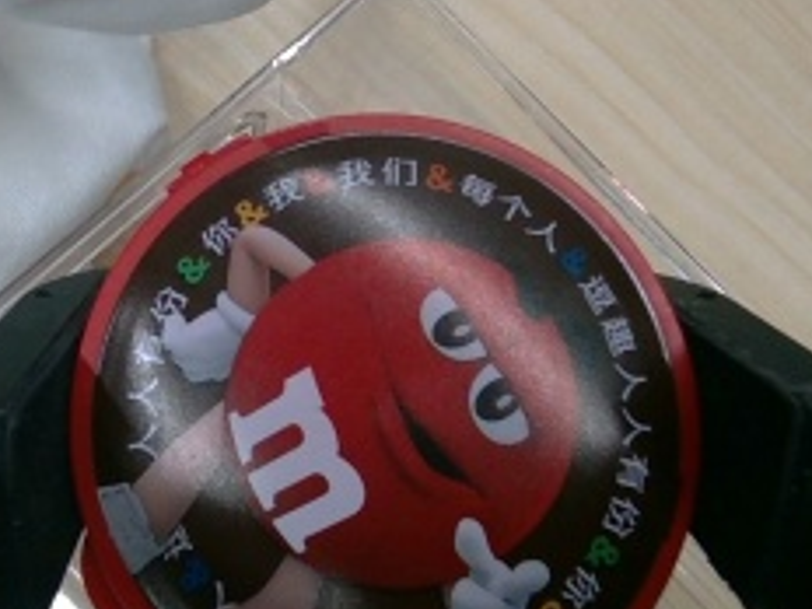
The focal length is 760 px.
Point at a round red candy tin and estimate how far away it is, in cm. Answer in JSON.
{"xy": [383, 411], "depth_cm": 7.4}
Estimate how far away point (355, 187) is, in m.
0.076
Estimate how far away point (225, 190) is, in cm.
7.6
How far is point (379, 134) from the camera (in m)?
0.076
